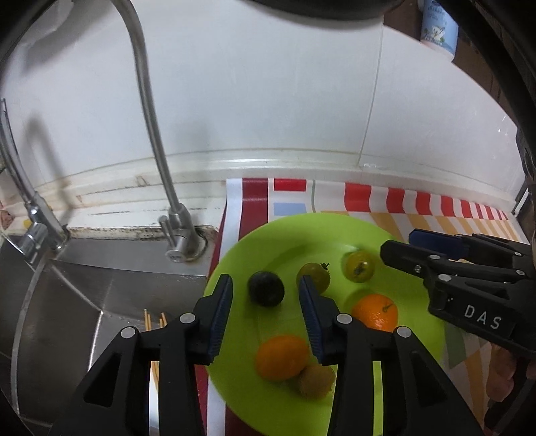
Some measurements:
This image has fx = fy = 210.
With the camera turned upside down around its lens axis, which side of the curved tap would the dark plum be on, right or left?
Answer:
left
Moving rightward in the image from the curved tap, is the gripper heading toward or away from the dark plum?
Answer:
toward
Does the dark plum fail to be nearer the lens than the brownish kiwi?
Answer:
yes
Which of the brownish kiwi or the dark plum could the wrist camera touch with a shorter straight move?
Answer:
the brownish kiwi
